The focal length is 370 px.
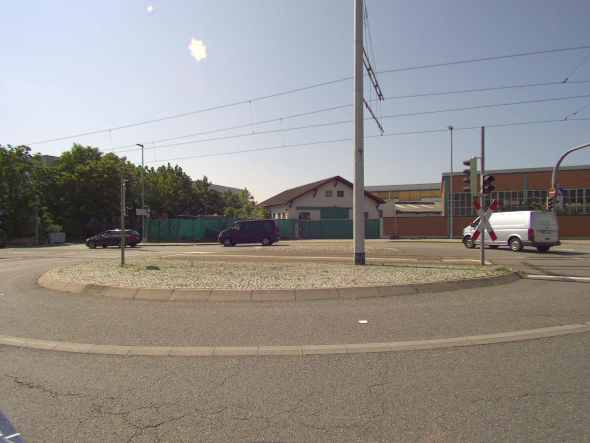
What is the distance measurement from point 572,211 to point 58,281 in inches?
1408

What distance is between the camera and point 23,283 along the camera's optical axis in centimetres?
874

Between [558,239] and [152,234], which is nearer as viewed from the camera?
[558,239]

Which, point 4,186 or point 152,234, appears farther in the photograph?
point 4,186

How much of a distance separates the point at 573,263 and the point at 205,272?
12637 mm

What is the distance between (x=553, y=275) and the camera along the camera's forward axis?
9665 millimetres

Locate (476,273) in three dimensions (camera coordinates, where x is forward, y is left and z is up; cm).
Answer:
(838, -400, -112)

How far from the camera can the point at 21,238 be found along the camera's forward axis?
1550 inches

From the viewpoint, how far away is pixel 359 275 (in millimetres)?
8156

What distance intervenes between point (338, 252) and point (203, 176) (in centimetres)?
5575

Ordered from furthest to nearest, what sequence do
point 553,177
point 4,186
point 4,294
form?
point 4,186
point 553,177
point 4,294

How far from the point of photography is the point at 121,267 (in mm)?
11072

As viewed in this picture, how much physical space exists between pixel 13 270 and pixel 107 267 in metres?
4.22

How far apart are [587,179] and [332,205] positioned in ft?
82.8

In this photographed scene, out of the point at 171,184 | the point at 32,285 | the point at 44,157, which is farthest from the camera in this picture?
the point at 171,184

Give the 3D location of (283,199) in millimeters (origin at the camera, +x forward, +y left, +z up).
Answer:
(49721, 1658, 2827)

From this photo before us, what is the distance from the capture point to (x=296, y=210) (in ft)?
152

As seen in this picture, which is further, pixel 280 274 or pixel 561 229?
pixel 561 229

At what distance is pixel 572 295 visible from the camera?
6.55m

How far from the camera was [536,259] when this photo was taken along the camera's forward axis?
14867 mm

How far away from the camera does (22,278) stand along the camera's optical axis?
9.98 meters

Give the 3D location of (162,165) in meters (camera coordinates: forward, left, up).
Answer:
(60.95, 22.42, 9.14)

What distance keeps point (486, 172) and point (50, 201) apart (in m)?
48.3
